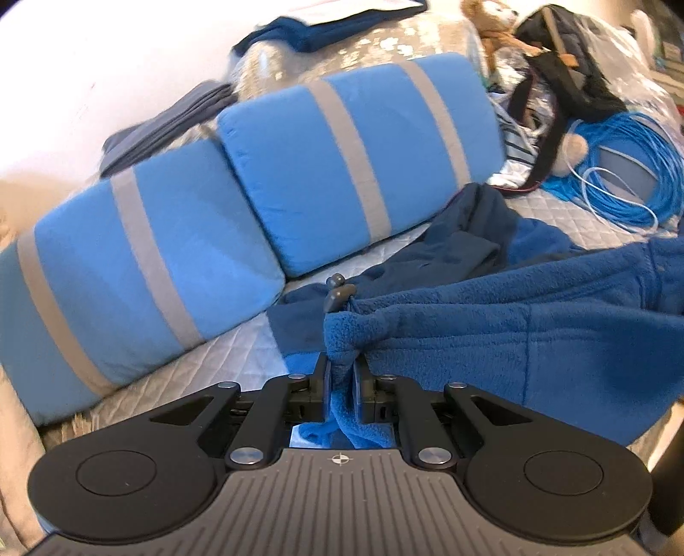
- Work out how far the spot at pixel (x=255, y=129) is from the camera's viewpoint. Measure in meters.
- 0.492 m
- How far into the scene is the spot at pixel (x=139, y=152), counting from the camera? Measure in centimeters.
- 48.2 cm
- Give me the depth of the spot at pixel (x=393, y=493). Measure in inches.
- 1.9 in
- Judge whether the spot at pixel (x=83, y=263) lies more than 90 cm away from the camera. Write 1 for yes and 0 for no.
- 0
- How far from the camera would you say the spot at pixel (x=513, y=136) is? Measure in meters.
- 0.635 m
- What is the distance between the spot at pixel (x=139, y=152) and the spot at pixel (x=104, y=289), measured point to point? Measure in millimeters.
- 271 mm
